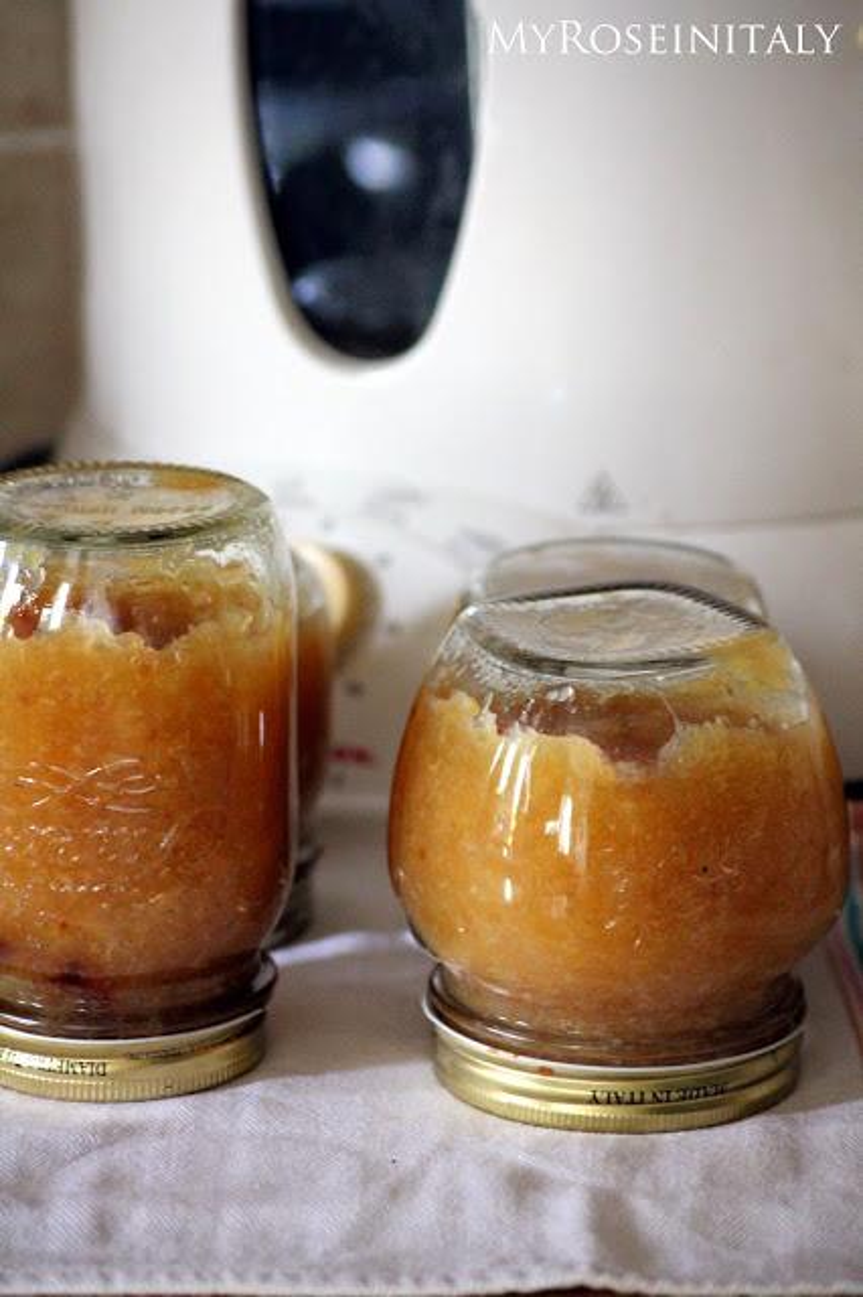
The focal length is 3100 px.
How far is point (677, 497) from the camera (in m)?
0.68
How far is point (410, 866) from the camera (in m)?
0.59
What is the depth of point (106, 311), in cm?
68.3
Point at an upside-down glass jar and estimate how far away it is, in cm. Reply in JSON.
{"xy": [616, 856], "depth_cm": 56.4}
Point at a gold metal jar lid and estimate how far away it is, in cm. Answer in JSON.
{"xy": [610, 1085], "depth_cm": 58.2}
